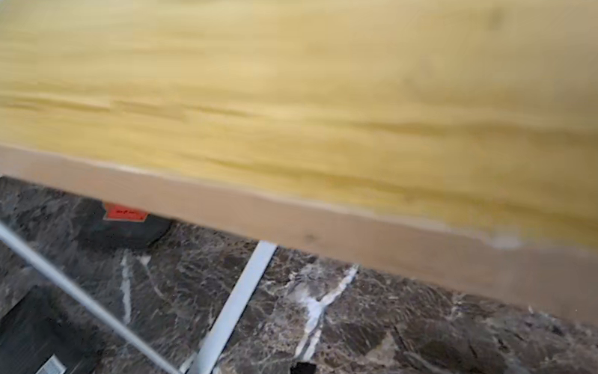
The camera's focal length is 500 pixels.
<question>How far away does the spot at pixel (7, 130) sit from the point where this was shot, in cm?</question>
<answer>10 centimeters from the camera.</answer>
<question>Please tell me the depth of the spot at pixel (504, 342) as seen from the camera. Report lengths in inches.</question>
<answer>Depth: 8 inches.</answer>
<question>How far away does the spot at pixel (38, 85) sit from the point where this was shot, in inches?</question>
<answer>I'd estimate 4 inches.</answer>
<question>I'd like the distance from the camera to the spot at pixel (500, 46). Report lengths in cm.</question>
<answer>The camera is 6 centimeters from the spot at pixel (500, 46).</answer>
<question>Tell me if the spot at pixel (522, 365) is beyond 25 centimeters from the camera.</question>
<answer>No.</answer>
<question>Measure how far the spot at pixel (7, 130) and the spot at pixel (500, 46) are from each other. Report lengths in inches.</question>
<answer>approx 3 inches</answer>
